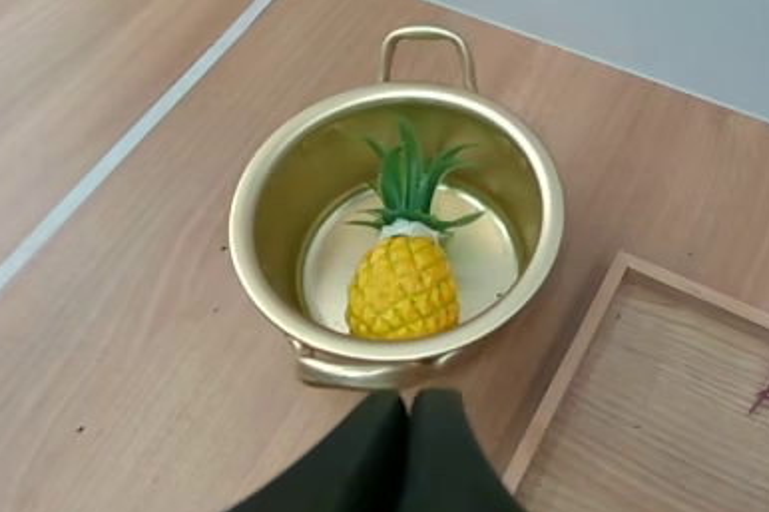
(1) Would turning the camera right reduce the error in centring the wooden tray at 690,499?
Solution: yes
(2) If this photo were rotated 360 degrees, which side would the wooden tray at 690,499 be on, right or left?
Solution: right
